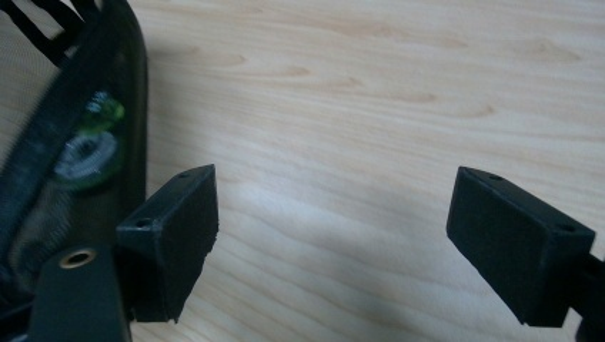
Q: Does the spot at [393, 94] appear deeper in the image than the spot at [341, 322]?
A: yes
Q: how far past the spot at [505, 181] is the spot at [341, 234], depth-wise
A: about 2.4 inches
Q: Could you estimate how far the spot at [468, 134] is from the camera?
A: about 6.8 inches
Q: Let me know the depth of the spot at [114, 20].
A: about 5.3 inches
